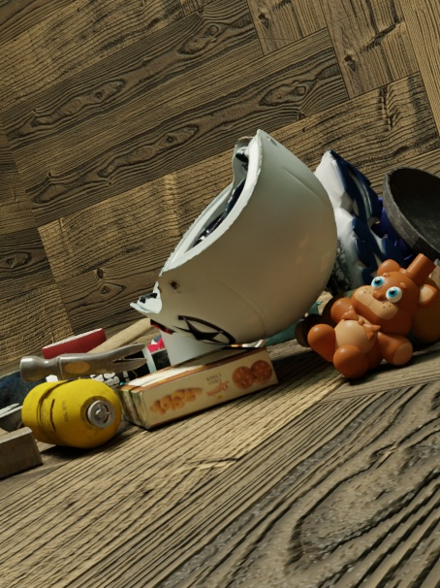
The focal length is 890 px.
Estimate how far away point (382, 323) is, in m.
0.767
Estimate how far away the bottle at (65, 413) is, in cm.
91.1
